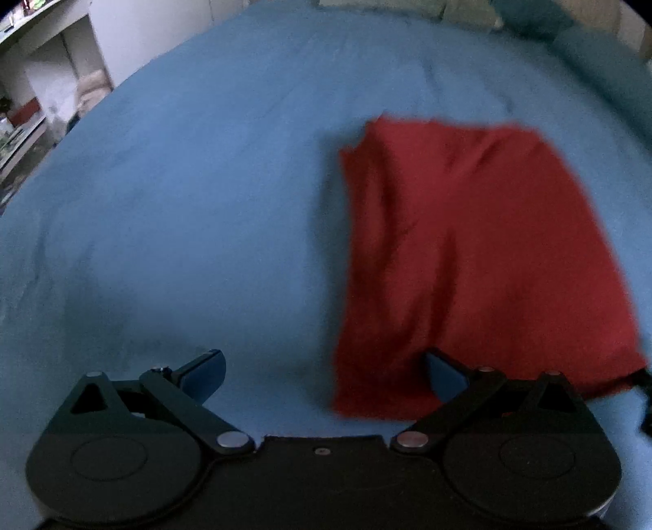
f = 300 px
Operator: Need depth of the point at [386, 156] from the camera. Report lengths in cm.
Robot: 22.2 cm
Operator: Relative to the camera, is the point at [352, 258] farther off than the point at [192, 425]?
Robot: yes
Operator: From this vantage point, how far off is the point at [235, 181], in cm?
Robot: 22.1 cm
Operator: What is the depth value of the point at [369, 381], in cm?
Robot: 14.7 cm
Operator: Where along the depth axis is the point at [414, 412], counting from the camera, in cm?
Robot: 13.7 cm
